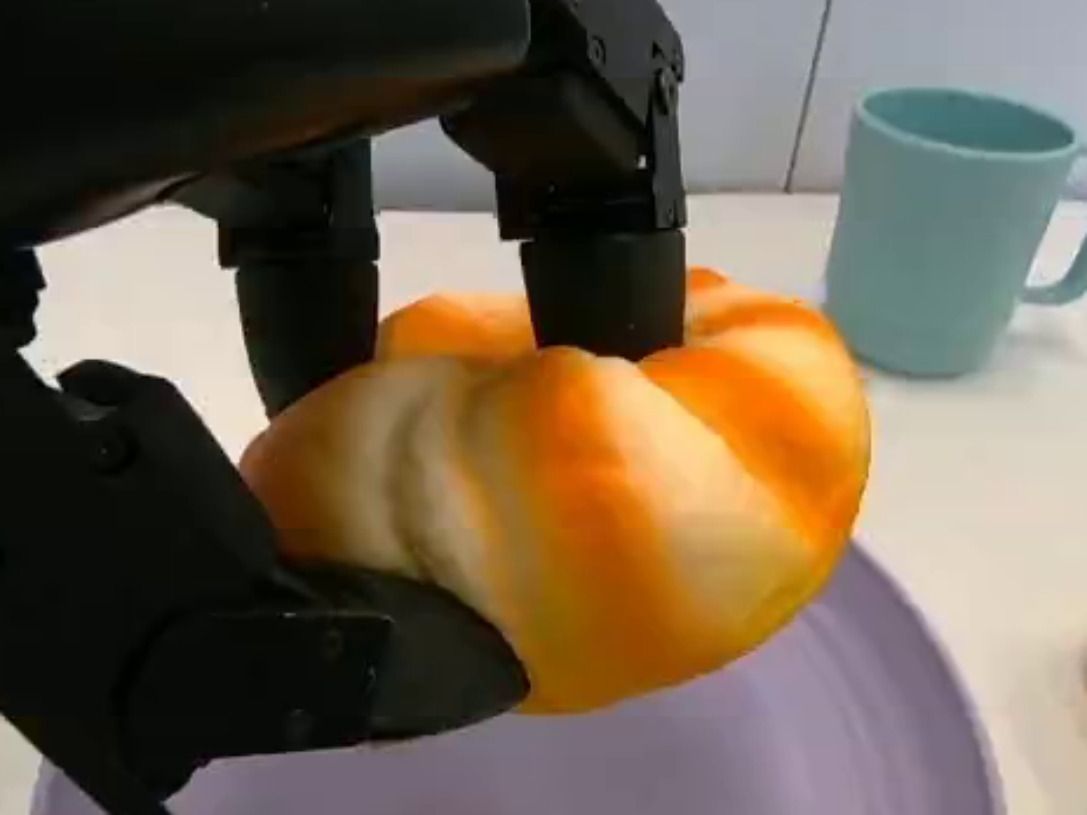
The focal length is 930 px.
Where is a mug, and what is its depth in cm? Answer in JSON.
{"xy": [956, 174], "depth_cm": 31.8}
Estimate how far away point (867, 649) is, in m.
0.234
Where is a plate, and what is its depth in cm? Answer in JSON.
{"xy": [829, 750], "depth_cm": 21.9}
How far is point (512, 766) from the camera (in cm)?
21.6
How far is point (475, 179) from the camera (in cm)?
51.0
